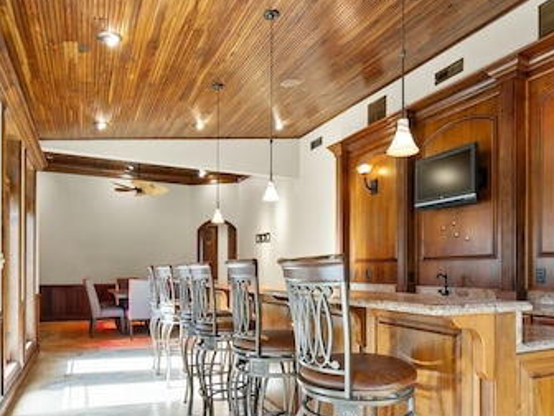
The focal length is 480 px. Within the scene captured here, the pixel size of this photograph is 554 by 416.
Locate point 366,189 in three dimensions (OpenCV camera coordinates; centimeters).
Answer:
(115, -22, 606)

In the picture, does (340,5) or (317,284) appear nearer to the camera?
(317,284)

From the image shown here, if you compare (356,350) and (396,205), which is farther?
(396,205)

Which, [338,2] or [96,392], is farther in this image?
[96,392]

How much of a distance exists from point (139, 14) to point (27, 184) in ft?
10.3

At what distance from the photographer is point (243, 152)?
7550mm

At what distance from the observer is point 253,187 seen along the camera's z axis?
32.7ft

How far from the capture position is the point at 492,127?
417 cm

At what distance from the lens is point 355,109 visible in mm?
6305

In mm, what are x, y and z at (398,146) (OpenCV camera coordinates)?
(856, -420, 3381)

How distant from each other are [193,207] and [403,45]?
311 inches

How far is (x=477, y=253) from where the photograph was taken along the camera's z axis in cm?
421

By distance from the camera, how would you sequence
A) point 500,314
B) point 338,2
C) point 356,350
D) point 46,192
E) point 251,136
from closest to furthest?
1. point 500,314
2. point 356,350
3. point 338,2
4. point 251,136
5. point 46,192

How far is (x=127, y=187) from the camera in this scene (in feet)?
30.0

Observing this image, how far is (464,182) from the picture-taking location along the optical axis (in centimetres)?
427

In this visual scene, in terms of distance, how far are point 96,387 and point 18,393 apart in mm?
662

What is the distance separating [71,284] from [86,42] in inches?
277

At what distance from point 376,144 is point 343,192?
0.91 meters

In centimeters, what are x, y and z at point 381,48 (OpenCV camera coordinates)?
(97, -144, 455)

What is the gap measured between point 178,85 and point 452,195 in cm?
302

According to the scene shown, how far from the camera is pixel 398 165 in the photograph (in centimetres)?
539

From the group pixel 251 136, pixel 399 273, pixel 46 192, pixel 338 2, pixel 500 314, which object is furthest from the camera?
pixel 46 192

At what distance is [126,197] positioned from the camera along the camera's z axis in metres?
10.7
